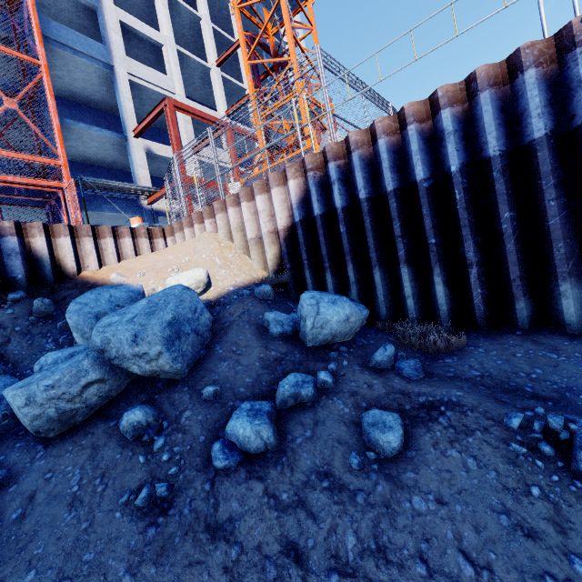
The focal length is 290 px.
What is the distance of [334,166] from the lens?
5.61 metres

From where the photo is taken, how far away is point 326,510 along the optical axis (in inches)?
94.0

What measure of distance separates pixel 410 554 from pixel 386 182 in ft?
16.0

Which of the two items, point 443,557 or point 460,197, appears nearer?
point 443,557

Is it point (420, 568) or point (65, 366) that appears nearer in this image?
point (420, 568)

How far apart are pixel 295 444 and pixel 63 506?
215cm

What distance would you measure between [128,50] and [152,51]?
1.53 m

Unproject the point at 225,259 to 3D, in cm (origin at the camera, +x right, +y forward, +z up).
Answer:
(-160, 707, 76)

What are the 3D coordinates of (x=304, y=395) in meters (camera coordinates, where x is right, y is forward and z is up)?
(0.15, 3.29, -1.18)

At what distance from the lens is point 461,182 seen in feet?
14.5

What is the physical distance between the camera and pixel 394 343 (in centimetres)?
450

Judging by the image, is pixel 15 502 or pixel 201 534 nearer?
pixel 201 534

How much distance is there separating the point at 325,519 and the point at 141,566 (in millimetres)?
1429

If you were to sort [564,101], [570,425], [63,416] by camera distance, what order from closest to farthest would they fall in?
[570,425]
[63,416]
[564,101]

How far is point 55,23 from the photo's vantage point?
14.8 m

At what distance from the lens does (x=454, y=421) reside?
2693 millimetres

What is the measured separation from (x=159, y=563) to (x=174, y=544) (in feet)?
0.45

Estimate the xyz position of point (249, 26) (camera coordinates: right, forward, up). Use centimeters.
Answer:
(-415, 2917, 2648)

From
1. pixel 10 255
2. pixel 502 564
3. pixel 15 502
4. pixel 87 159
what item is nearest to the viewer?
pixel 502 564

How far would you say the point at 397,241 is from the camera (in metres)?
5.08

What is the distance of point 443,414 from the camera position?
110 inches

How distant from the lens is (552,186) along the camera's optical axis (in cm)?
383

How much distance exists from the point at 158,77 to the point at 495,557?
25454 mm
